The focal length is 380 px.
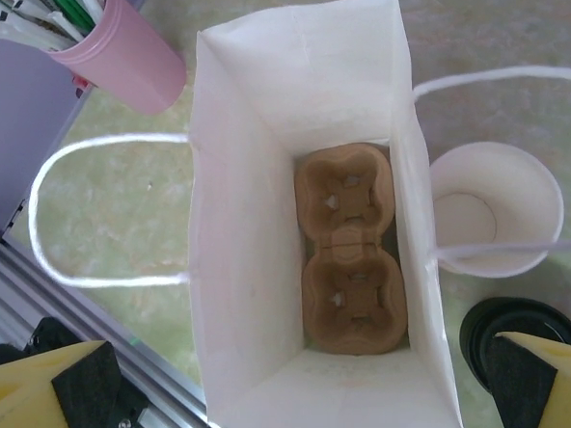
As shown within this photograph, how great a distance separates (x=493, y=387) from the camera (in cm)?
9.1

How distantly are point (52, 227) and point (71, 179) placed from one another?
3.01 inches

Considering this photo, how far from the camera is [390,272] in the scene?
371mm

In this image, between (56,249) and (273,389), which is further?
(56,249)

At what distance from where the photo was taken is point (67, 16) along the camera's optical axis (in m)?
0.408

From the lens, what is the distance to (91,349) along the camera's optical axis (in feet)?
0.282

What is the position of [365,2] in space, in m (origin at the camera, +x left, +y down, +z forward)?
(-0.042, -0.113, 0.196)

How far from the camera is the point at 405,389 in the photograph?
211 mm

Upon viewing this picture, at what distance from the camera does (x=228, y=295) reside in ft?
0.743

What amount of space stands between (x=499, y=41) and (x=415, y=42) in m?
0.095

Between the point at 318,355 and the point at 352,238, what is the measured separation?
119 mm

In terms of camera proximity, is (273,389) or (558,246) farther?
(558,246)

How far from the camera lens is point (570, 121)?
390 mm

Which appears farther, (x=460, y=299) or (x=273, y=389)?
(x=460, y=299)

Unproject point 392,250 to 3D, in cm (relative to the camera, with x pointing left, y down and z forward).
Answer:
(-11.4, 3.8, 39.8)

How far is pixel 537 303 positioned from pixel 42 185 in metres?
0.657

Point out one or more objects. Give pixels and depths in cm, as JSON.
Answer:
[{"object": "brown cup carrier", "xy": [350, 251], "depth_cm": 38.2}]

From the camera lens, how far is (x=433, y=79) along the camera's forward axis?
0.440 meters
